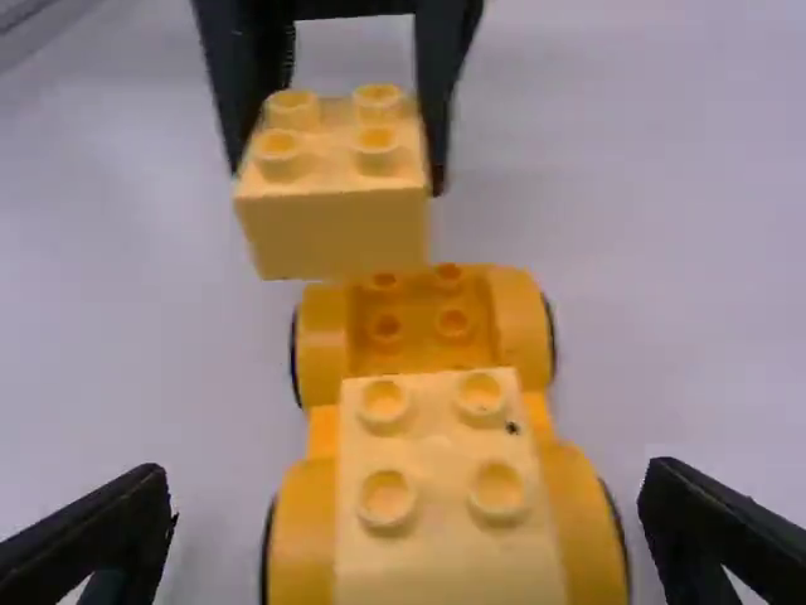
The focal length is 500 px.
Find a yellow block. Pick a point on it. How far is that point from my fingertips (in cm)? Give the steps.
Where the fingertips would meet: pixel (408, 489), depth ≈ 9.5 cm
Yellow block: pixel (443, 513), depth ≈ 7.0 cm
Forward = object depth − fingertip depth = 7.0 − 9.5 = -2.5 cm
Right of the fingertips ≈ 0.5 cm
Down from the fingertips ≈ -0.6 cm
Total distance = √(forward² + right² + down²) = √((-2.5)² + 0.5² + (-0.6)²) = 2.6 cm
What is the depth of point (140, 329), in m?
0.155
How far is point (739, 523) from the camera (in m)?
0.068
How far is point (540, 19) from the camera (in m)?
0.315
